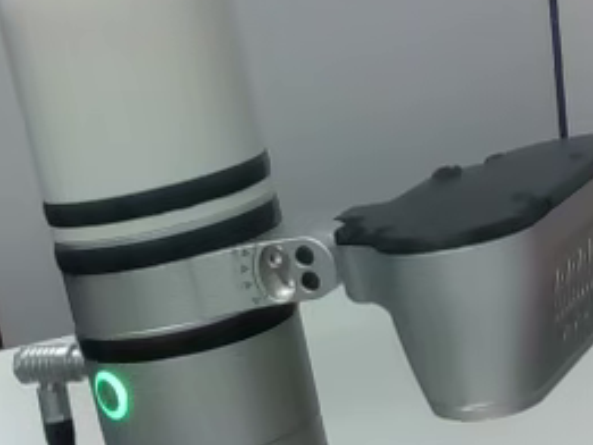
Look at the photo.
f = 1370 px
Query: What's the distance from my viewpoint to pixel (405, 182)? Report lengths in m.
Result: 0.914 m
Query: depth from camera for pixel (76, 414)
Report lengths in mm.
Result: 719 mm
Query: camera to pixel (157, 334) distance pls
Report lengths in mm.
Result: 340 mm
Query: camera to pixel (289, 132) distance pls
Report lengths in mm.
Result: 895 mm
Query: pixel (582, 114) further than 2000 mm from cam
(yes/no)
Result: no
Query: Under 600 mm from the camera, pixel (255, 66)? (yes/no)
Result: no
